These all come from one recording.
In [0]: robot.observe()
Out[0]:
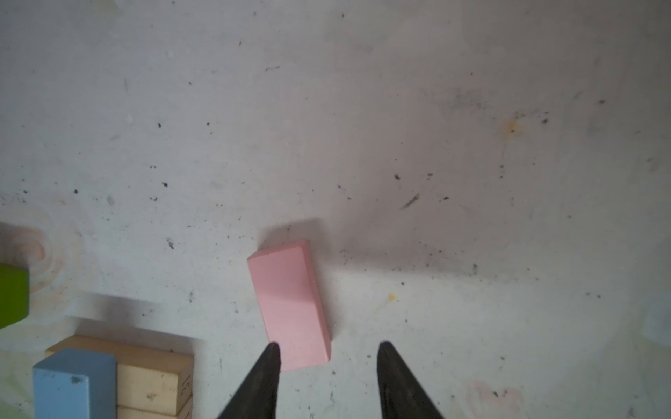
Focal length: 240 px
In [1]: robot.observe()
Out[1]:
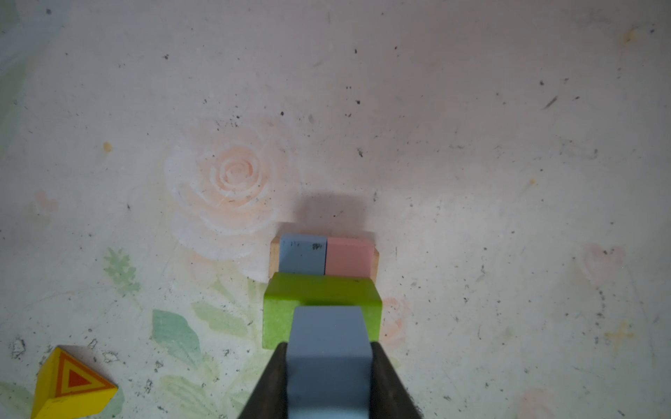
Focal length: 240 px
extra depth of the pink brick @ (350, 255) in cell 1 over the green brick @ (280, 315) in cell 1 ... 0.027 m.
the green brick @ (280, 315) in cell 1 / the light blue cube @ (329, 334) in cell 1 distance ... 0.036 m.
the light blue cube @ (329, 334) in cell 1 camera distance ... 0.091 m.
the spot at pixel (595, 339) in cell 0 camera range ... 0.130 m.
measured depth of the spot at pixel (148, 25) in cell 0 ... 0.118 m.
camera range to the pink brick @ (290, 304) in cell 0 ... 0.118 m.
